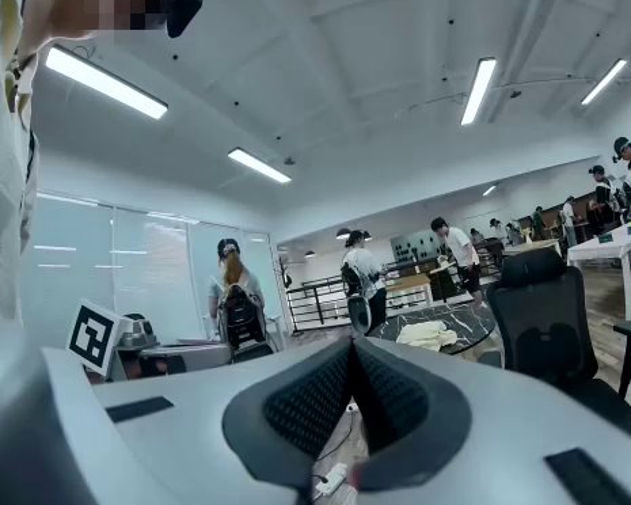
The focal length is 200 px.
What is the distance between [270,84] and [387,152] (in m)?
2.905

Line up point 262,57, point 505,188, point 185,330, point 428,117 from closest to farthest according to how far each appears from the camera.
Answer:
point 262,57 < point 185,330 < point 428,117 < point 505,188

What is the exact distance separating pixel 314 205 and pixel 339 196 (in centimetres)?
69.1

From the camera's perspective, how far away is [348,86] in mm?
2818

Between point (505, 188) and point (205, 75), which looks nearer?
point (205, 75)

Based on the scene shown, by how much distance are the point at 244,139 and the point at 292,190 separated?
1.887 m

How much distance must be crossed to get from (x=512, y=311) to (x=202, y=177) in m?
4.817

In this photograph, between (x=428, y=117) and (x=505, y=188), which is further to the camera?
(x=505, y=188)

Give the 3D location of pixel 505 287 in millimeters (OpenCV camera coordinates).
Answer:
(1085, 225, 872)

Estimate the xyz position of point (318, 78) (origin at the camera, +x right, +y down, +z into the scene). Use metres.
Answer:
(-0.050, -2.702, 2.552)

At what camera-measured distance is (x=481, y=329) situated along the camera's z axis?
0.862 meters

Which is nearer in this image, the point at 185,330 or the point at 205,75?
the point at 205,75

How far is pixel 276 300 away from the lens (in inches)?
188.45

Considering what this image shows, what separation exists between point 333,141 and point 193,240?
3473mm

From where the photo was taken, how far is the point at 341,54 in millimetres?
2223

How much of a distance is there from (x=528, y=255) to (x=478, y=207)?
5.947 meters

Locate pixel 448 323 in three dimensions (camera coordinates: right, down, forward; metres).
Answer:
(0.842, 0.480, 1.115)

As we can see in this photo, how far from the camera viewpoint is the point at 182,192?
10.955 ft

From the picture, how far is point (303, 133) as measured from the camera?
12.496 ft

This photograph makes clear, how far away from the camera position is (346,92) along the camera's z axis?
2941 millimetres

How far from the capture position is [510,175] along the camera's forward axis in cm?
302.6

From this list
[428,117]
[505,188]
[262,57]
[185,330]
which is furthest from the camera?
[505,188]

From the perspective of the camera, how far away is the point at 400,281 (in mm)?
3317
